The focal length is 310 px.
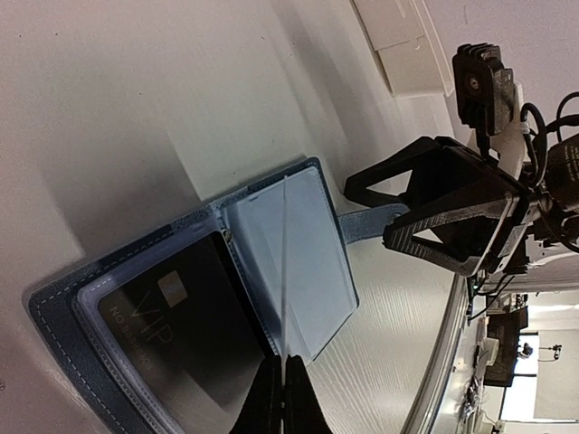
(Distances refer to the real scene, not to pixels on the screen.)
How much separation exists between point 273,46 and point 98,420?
204mm

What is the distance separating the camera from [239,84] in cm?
14.6

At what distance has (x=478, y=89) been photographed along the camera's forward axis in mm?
151

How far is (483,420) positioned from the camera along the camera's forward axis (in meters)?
0.766

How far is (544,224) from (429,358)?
0.243 meters

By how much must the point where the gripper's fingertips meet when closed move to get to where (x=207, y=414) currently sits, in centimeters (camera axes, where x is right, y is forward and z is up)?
(-2.9, 1.0, -2.8)

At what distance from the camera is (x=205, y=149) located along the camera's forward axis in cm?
12.8

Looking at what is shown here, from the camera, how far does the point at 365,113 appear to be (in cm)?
25.0

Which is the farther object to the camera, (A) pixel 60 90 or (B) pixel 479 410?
(B) pixel 479 410

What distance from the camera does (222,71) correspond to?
0.138 meters

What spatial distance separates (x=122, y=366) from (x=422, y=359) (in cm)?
36.2

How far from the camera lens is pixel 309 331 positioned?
0.156m

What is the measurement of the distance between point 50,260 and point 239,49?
13.3 cm

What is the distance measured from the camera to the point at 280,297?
142 mm

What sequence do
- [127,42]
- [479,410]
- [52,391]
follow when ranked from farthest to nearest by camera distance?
[479,410] → [127,42] → [52,391]

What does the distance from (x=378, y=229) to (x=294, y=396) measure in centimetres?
14.3

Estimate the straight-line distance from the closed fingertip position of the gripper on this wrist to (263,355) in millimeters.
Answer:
36

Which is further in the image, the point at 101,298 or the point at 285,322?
the point at 285,322

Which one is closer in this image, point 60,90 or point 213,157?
point 60,90

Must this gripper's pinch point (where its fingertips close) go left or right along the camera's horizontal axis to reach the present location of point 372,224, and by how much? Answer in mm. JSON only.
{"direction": "right", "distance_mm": 59}

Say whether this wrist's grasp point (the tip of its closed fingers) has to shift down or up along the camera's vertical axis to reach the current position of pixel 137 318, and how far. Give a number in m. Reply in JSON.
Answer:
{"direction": "up", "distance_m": 0.018}

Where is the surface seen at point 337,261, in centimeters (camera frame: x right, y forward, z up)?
(3.3, 17.6, -2.9)

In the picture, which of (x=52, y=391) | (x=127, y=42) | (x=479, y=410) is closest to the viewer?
(x=52, y=391)

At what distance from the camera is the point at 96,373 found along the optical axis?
7.9 cm

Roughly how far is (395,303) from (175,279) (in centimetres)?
22.8

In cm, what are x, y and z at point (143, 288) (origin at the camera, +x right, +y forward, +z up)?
(-4.5, 9.2, -2.5)

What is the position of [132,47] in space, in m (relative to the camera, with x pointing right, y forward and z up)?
(-0.060, 0.103, 0.066)
